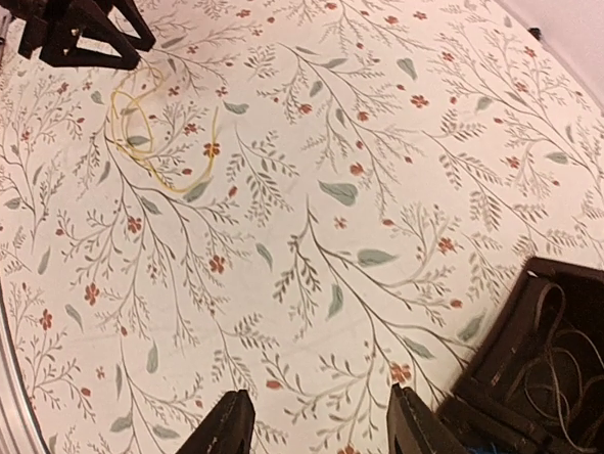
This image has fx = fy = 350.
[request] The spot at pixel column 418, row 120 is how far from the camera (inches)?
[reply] Around 11.8 in.
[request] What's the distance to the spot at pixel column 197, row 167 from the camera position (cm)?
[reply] It's 29.8 cm away.
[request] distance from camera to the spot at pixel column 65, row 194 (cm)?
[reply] Its depth is about 30.1 cm.
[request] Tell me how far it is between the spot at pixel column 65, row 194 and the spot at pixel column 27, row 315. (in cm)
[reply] Best guess: 12.9 cm.
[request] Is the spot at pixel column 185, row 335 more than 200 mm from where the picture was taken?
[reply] Yes.
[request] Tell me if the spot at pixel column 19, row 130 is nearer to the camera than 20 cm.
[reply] No.
